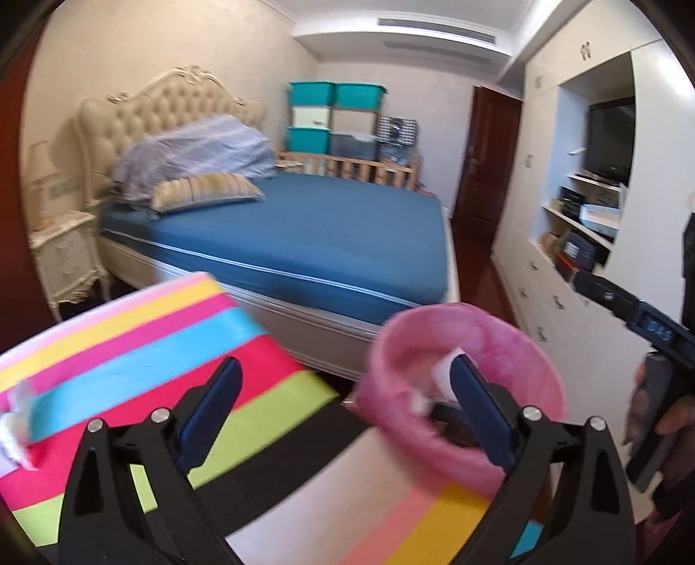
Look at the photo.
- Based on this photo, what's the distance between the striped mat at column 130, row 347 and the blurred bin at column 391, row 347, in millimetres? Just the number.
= 289
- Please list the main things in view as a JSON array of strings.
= ["bed", "tufted headboard", "striped pillow", "bedside table", "lamp", "stacked storage boxes", "door", "white cabinets", "screen", "pink bin", "striped surface", "gripper"]
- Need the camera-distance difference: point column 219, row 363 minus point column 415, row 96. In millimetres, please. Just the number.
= -2753
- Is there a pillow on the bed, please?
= Yes, there is.
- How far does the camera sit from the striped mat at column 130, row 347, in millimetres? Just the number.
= 217
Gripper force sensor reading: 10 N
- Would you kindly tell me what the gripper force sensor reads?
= 10 N
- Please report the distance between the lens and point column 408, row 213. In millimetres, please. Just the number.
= 1366
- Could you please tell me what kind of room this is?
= A bedroom
